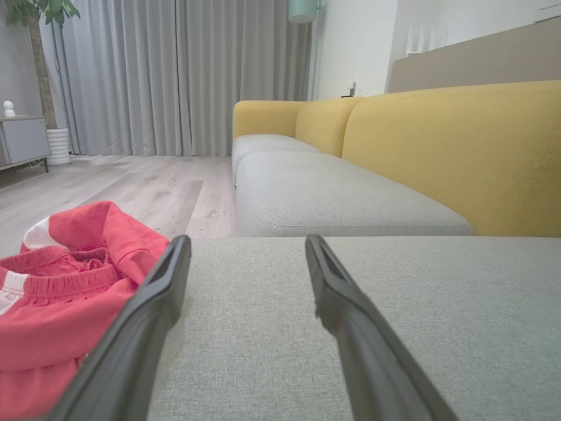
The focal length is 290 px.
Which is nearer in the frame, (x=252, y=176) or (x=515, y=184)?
(x=515, y=184)

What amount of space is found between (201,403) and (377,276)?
0.26 meters

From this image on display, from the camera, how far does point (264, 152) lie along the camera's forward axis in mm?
1662

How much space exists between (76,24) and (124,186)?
91.63 inches

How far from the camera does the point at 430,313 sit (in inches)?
12.26

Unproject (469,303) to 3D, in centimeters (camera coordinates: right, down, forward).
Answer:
(21.0, 10.4, 33.3)

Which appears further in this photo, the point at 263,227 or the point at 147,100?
the point at 147,100

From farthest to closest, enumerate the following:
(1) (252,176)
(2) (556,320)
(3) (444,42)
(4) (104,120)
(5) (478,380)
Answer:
1. (4) (104,120)
2. (3) (444,42)
3. (1) (252,176)
4. (2) (556,320)
5. (5) (478,380)

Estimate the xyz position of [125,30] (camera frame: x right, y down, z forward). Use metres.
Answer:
(-1.745, -2.048, 3.082)

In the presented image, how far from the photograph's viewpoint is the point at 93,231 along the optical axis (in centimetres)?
29.0

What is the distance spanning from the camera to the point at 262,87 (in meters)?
3.59

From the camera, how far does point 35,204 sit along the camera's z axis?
1623 mm

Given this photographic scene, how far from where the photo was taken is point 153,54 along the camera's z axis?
321.5 centimetres

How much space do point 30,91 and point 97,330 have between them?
142.53 inches

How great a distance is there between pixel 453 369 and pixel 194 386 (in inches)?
8.51

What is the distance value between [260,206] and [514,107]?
0.66 meters

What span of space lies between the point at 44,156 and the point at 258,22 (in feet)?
8.86

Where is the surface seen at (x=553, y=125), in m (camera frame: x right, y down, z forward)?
(0.593, -0.185, 0.667)

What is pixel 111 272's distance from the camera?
0.786 ft

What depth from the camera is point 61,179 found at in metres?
2.22

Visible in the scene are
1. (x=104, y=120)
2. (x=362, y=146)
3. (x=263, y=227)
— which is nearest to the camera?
(x=263, y=227)

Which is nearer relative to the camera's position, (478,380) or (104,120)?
(478,380)

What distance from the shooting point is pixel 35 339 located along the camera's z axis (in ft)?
0.54
